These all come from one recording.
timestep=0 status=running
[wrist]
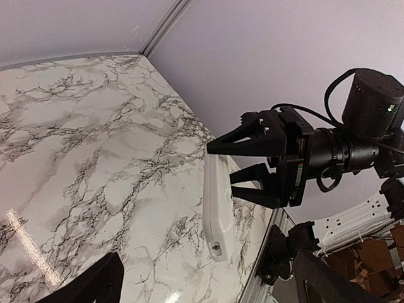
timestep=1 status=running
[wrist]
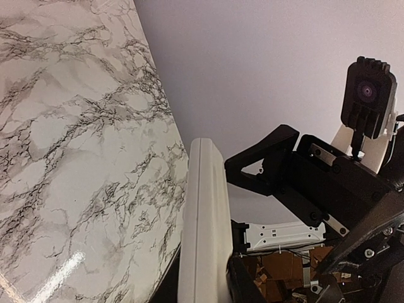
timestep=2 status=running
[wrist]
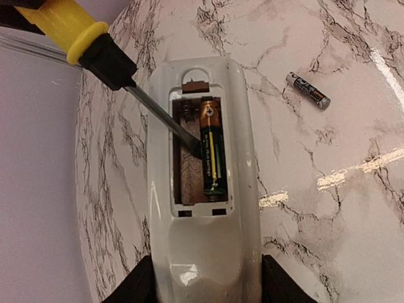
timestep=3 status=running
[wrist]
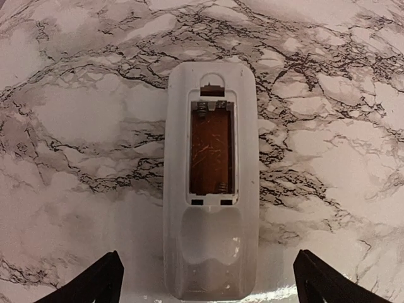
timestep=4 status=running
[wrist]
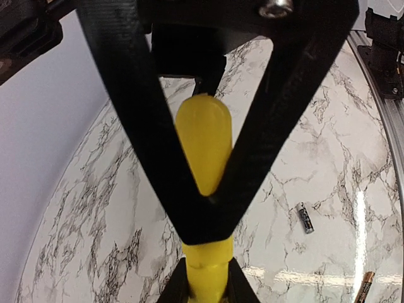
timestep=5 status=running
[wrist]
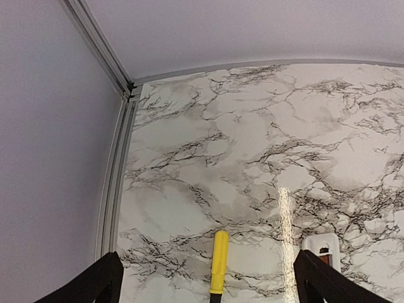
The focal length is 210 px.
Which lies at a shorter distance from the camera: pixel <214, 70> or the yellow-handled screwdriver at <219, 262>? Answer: yellow-handled screwdriver at <219, 262>
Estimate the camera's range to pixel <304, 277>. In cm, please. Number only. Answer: 8.0
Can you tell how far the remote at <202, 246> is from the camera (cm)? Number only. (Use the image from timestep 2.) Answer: 7.9
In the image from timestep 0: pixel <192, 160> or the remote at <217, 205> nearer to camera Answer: remote at <217, 205>
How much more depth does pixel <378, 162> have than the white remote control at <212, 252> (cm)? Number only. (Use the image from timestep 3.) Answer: 2.8
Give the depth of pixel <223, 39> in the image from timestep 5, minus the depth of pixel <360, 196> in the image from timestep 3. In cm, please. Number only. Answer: 26.5
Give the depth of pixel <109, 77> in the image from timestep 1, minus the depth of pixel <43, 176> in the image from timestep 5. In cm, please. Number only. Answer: 12.9
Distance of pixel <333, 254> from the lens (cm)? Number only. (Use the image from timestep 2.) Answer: 12.7
